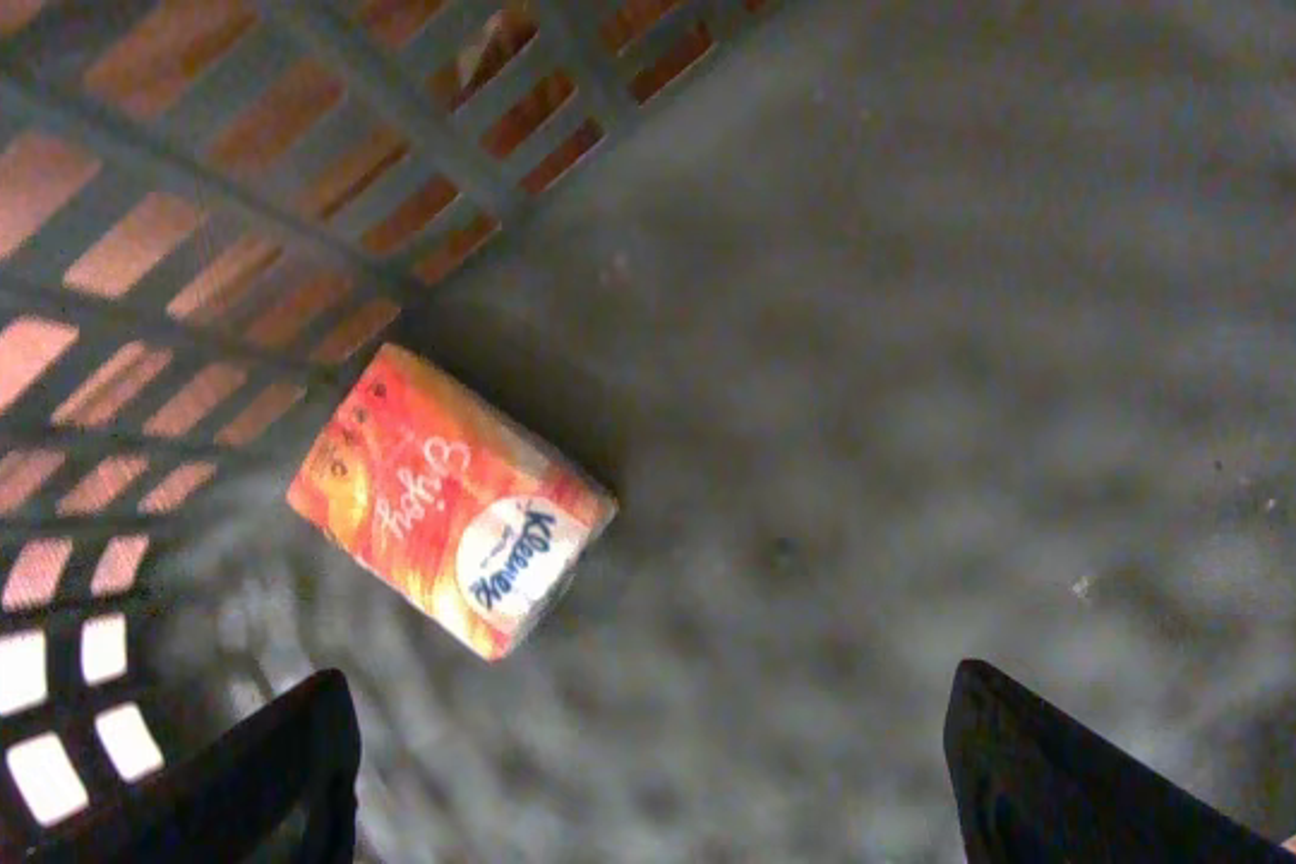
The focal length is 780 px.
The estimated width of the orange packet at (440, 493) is 5.4 cm.
